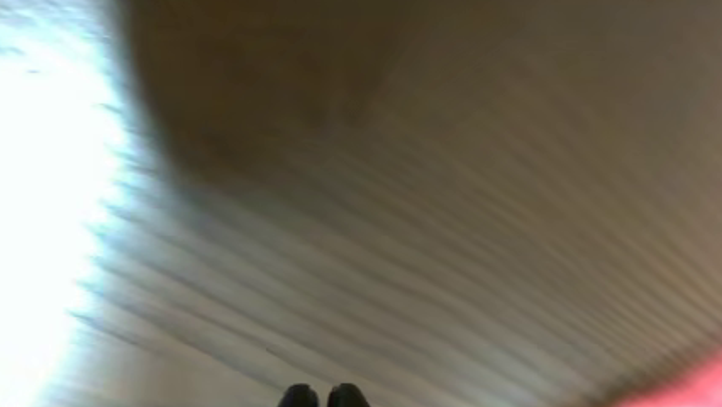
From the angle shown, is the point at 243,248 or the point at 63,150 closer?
the point at 63,150

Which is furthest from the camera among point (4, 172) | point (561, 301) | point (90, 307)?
point (561, 301)

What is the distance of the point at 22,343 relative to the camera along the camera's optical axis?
12.8cm

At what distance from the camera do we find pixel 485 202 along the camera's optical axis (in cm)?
14.8

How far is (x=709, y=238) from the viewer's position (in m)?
0.180

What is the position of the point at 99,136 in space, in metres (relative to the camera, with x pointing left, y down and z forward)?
(0.054, -0.014, 0.110)

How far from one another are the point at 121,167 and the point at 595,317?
152mm

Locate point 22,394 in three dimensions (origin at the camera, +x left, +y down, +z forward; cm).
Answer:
(8.8, 5.0, 13.5)

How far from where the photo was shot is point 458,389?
18.3 cm

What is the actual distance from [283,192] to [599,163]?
0.280ft

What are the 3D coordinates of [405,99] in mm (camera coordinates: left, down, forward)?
(-10, -24, 127)

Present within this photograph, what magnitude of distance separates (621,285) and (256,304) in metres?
0.116

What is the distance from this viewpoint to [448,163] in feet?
0.454

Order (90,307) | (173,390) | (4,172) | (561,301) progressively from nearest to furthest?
(4,172) < (90,307) < (173,390) < (561,301)

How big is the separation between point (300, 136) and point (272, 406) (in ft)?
0.283

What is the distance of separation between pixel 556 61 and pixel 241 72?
74mm

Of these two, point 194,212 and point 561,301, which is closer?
point 194,212

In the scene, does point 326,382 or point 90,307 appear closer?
point 90,307

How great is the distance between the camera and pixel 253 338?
5.81 inches

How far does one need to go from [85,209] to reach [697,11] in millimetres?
150

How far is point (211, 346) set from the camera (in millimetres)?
145

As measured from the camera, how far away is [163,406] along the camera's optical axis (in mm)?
150

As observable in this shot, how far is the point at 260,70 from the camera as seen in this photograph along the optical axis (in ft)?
0.373
